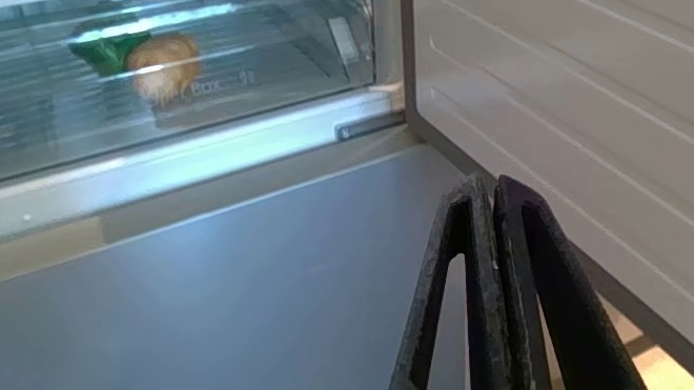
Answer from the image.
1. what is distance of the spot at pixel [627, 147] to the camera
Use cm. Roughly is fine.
The spot at pixel [627, 147] has a depth from the camera of 46 centimeters.
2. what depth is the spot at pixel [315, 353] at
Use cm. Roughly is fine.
The spot at pixel [315, 353] sits 89 centimeters from the camera.
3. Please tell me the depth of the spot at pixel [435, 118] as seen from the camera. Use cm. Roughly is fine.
In this image, the depth of the spot at pixel [435, 118] is roughly 71 centimeters.
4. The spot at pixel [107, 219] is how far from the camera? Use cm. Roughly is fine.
Along the camera's viewing axis, the spot at pixel [107, 219] is 73 centimeters out.
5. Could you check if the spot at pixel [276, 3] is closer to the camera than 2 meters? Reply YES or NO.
YES
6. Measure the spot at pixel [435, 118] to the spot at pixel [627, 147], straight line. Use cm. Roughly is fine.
A string stretched from the spot at pixel [435, 118] to the spot at pixel [627, 147] would measure 28 centimeters.
